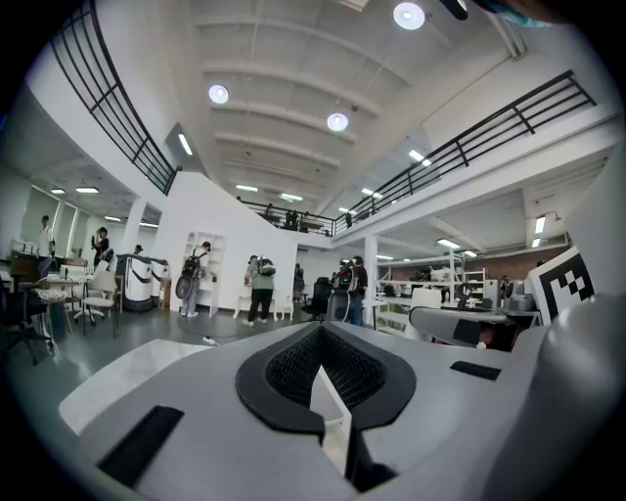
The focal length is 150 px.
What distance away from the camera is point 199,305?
118.39 inches

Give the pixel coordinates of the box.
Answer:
[328, 412]

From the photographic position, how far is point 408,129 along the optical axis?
9.393 ft

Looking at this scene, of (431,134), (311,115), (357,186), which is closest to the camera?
(431,134)

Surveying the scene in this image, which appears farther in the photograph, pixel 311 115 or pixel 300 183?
pixel 300 183

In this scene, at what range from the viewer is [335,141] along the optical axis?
15.900 ft

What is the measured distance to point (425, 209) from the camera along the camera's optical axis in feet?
8.070

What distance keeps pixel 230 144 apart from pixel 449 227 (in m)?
7.993

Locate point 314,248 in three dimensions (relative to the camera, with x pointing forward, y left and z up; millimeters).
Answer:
(6038, 91, 69)

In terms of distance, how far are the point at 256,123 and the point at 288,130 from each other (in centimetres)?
116.1

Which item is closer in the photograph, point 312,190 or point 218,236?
point 218,236

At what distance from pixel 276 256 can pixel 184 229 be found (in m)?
2.477

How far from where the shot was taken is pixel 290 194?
8015 millimetres

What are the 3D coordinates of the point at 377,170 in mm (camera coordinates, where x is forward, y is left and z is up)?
(5706, -2610, 3426)

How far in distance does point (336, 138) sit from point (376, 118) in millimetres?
1568

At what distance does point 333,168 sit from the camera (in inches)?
243.68

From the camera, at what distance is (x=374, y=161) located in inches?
165.33

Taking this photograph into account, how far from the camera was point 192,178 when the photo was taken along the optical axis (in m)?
3.121
